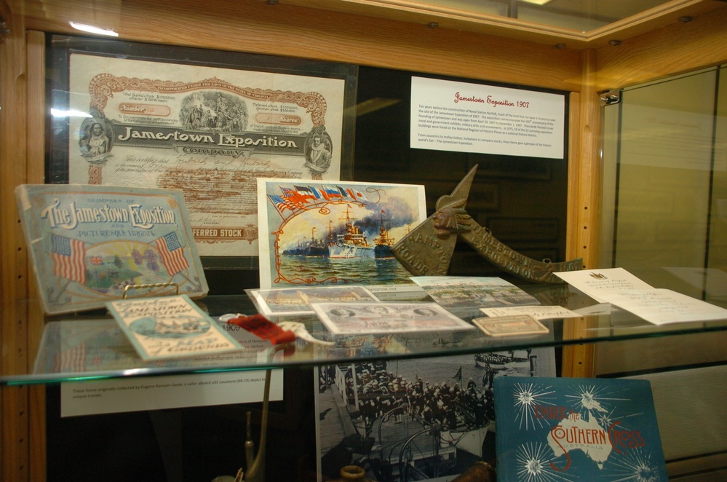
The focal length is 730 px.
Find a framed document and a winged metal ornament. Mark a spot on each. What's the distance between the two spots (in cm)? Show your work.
Framed document: pixel (197, 128), depth ≈ 78.2 cm
Winged metal ornament: pixel (460, 223), depth ≈ 86.1 cm
Offset across the image ≈ 30.8 cm
Depth offset = 86.1 - 78.2 = 7.9 cm
Total distance = √(offset across the image² + depth offset²) = √(30.8² + 7.9²) = 31.8 cm
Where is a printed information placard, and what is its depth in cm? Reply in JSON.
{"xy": [486, 119], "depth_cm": 89.7}
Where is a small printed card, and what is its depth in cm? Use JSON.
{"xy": [386, 317], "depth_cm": 69.2}
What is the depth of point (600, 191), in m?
0.944
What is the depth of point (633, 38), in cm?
88.6
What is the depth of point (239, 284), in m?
0.800
